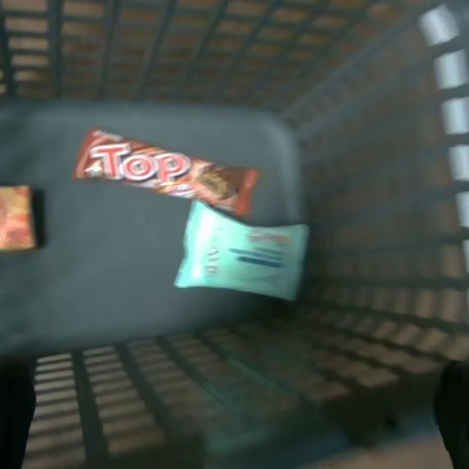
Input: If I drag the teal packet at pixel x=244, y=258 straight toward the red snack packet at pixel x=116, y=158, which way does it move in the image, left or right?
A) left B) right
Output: A
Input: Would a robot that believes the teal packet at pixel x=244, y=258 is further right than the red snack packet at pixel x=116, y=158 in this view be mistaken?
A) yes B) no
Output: B
